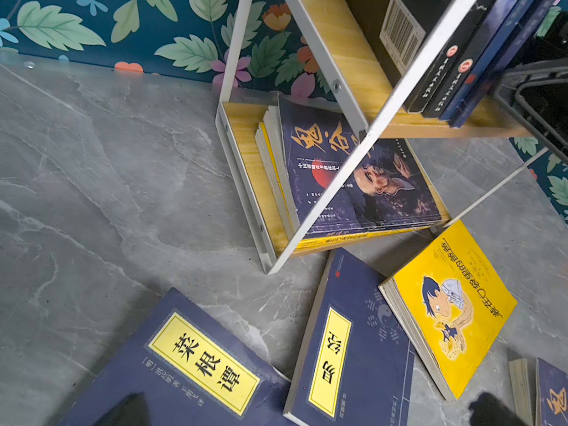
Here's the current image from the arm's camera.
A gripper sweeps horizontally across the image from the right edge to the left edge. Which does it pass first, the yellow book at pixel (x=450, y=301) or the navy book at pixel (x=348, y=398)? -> the yellow book
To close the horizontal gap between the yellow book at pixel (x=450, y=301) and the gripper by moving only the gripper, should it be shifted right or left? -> right
